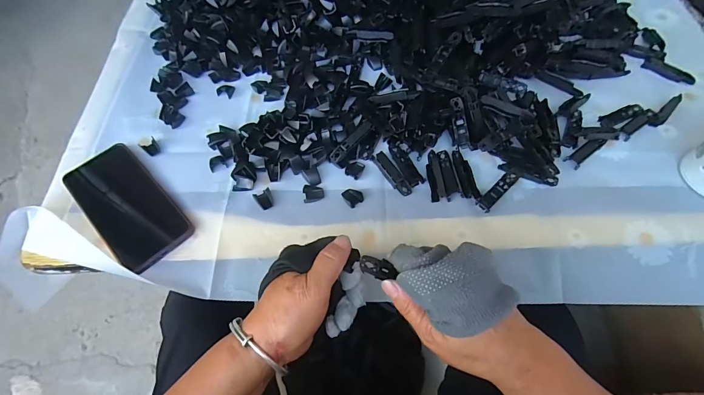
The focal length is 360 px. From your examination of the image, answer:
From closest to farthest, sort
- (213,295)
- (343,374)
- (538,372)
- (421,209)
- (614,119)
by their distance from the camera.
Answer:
1. (538,372)
2. (213,295)
3. (421,209)
4. (614,119)
5. (343,374)

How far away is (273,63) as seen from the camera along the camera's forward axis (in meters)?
0.514

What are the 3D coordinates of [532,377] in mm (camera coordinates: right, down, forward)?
(128, 128, 257)

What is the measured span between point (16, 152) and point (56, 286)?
2.483 feet

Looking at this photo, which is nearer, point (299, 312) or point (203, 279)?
point (299, 312)

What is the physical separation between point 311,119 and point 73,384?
2.481 feet

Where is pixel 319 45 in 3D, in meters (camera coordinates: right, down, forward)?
(-0.046, -0.218, 0.516)

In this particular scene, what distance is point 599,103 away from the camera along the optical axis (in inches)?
18.48

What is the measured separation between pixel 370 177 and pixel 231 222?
164 mm

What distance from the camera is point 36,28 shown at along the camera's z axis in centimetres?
123.1

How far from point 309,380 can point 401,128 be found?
459 millimetres

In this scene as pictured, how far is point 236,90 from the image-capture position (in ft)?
1.625

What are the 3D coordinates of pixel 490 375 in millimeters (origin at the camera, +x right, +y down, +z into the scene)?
(100, 129, 262)

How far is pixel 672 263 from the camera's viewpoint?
370mm

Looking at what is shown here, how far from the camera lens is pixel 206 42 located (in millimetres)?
520

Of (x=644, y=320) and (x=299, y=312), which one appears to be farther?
(x=644, y=320)

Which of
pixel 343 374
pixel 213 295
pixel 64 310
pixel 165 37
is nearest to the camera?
pixel 213 295

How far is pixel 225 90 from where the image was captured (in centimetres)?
49.2

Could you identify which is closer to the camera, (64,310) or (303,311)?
(303,311)

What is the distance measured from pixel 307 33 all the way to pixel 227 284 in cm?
35.6

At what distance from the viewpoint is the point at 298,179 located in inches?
16.65

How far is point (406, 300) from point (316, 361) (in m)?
0.418

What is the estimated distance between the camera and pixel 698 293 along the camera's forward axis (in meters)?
0.362
